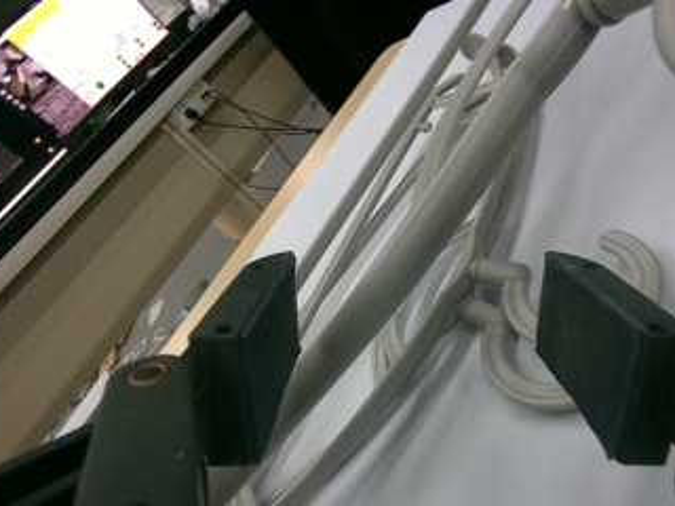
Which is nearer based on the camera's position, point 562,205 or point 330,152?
point 562,205

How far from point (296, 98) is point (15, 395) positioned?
1379 mm

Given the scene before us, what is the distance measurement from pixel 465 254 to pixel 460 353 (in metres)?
0.053

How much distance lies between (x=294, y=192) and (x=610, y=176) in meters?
0.374

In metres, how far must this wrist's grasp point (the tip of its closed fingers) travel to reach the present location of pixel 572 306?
0.036

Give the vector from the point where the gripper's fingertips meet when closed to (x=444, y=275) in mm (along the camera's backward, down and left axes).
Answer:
(-162, 6, -44)

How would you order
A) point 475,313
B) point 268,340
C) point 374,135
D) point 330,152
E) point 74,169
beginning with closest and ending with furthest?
point 268,340, point 475,313, point 374,135, point 330,152, point 74,169

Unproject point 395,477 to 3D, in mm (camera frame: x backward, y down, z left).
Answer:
(-212, 105, -28)

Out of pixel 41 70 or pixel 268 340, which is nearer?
pixel 268 340

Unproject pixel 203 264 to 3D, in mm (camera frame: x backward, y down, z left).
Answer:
(-2415, 59, 675)

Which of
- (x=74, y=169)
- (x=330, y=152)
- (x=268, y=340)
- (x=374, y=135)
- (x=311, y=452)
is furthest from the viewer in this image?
(x=74, y=169)

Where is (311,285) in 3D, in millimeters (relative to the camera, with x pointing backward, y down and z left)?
(-364, 26, 20)

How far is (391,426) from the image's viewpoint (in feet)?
0.762

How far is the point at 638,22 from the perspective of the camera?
30.0 centimetres

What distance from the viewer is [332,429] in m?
0.257

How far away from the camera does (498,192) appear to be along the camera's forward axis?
10.53 inches

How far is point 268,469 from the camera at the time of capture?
0.270 meters

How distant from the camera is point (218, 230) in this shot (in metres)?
2.469

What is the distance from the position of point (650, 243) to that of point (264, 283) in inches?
7.54

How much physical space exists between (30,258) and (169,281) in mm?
1255

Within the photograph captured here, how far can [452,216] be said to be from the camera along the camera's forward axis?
135 mm

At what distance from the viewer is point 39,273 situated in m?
1.464

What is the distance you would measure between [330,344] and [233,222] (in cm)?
201.3

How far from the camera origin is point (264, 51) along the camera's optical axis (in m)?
1.769

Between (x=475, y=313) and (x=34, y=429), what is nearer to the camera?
(x=475, y=313)

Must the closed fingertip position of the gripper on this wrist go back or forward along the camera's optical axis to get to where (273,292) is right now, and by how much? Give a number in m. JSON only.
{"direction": "back", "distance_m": 0.023}

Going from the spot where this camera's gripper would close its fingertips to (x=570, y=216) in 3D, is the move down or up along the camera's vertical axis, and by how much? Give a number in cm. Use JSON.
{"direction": "up", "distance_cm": 2.8}
